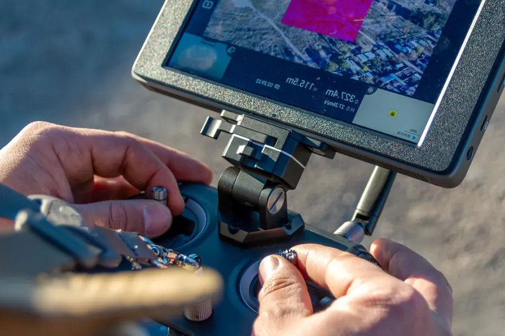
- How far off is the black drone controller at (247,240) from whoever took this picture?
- 67.4 centimeters, roughly.
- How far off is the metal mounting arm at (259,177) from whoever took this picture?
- 67.3 centimeters, roughly.
